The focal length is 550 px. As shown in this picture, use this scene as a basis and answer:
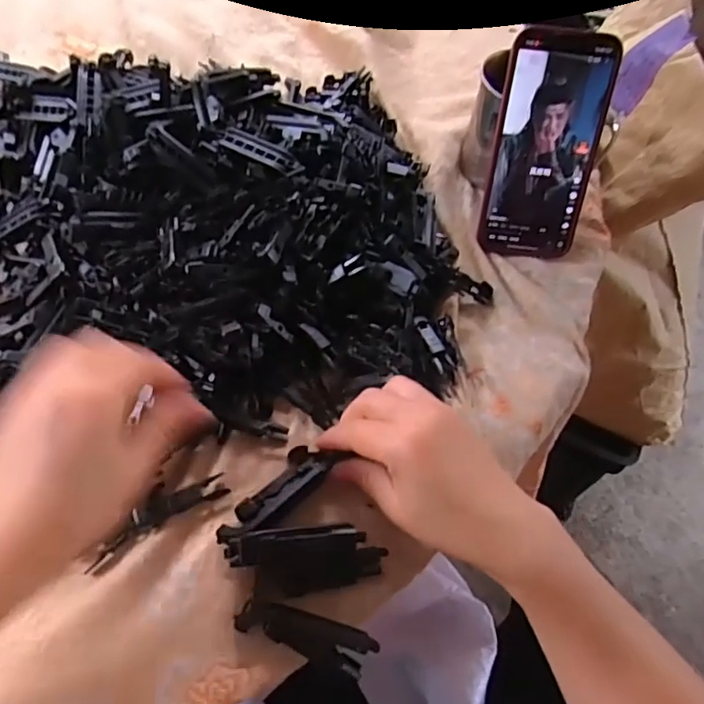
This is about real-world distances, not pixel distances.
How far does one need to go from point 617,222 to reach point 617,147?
75 millimetres

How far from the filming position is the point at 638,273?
2.286 feet

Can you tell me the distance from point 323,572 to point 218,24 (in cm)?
58.4

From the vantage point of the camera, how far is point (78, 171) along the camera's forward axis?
426 millimetres

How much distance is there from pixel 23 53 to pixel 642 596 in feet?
4.108

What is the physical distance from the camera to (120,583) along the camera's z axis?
12.15 inches

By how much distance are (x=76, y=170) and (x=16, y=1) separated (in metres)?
0.344

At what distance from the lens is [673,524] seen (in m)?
1.071

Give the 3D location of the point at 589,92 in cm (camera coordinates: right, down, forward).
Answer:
(16.8, -18.4, 38.9)

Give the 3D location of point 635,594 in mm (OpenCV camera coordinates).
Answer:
(534, 457, 1033)

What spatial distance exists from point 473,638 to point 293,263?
432 mm

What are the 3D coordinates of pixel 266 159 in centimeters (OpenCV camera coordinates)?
(-6.4, -14.4, 40.9)

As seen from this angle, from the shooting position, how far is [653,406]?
31.08 inches

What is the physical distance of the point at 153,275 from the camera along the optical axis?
371mm

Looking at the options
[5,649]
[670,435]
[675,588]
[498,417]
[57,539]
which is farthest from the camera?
[675,588]

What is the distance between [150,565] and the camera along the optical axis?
0.314 metres

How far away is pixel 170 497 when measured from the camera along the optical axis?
32.4 centimetres

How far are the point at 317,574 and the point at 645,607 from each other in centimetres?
97.0

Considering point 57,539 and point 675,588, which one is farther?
point 675,588

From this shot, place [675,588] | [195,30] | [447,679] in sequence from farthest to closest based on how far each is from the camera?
[675,588]
[195,30]
[447,679]

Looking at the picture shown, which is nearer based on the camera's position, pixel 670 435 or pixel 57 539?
pixel 57 539

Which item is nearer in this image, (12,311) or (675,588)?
(12,311)

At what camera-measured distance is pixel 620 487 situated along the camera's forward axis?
3.611ft
